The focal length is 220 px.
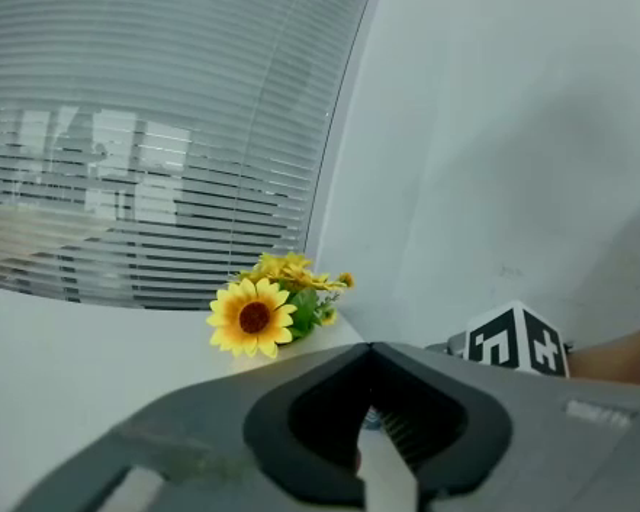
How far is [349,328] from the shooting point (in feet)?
1.519

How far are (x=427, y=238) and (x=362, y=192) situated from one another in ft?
0.707

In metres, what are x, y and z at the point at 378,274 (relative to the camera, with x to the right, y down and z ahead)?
(0.157, 0.054, 0.585)

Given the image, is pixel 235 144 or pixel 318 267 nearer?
pixel 235 144

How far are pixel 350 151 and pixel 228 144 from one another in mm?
251

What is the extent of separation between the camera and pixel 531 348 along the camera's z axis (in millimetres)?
105

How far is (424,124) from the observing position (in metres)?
0.468

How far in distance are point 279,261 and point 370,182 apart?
29.2cm

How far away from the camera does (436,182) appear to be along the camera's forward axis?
488mm

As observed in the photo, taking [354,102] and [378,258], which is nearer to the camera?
[354,102]

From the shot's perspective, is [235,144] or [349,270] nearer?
[235,144]

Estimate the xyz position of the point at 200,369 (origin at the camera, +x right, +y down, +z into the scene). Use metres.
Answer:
(-0.176, 0.166, 0.297)

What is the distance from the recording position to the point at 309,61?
359 mm

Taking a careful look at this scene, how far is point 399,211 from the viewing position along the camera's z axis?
0.537 metres

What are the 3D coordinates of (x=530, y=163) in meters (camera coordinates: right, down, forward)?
(0.402, -0.172, 0.279)

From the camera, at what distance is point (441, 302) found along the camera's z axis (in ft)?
1.591

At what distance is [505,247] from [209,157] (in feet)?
1.991

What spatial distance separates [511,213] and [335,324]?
1.429 ft

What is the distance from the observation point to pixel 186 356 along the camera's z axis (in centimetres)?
31.3

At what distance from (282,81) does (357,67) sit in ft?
0.552

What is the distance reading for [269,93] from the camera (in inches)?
14.39
